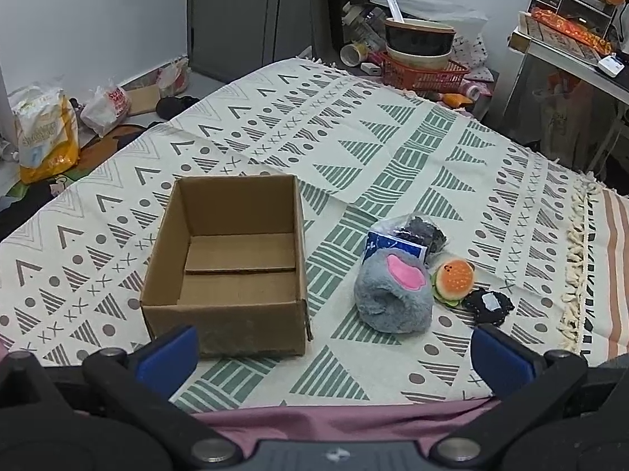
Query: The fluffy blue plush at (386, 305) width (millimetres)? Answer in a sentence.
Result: The physical width of the fluffy blue plush at (386, 305) comes out to 84 mm.
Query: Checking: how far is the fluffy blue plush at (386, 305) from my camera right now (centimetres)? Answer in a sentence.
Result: Relative to the camera, the fluffy blue plush at (386, 305) sits at a depth of 44.4 cm.
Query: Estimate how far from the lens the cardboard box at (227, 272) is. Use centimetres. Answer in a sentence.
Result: Relative to the camera, the cardboard box at (227, 272) sits at a depth of 50.0 cm.
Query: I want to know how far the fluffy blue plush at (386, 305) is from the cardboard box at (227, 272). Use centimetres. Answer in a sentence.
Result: Measured in 3D, the distance from the fluffy blue plush at (386, 305) to the cardboard box at (227, 272) is 19.8 cm.
